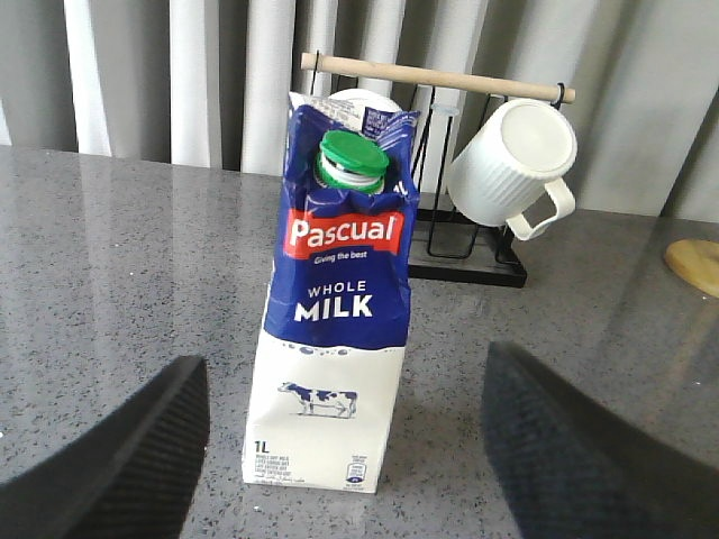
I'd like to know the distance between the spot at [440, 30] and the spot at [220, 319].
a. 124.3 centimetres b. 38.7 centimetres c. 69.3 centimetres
b
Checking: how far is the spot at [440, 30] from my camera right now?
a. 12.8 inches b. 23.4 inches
b
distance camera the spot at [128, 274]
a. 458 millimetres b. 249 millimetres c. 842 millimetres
a
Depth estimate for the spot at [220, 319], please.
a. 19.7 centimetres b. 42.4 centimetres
b
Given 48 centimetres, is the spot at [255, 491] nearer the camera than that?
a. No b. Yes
b
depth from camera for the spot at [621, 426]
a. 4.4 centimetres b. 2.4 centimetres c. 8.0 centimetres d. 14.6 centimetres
c
